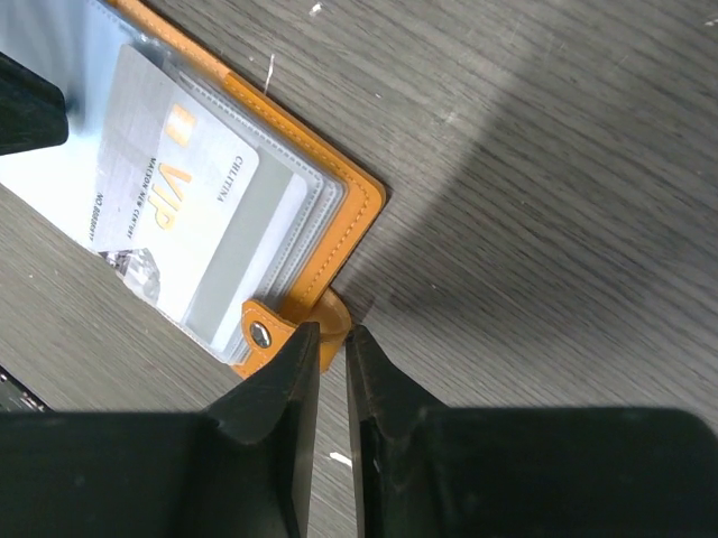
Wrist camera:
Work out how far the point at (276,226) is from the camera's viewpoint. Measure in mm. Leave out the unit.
145
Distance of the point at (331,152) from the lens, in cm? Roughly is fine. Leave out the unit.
13
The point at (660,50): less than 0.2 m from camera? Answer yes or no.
Yes.
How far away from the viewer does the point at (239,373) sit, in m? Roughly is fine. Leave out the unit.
0.19
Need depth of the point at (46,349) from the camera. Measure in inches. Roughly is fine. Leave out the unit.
10
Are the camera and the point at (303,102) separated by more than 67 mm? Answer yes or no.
Yes.
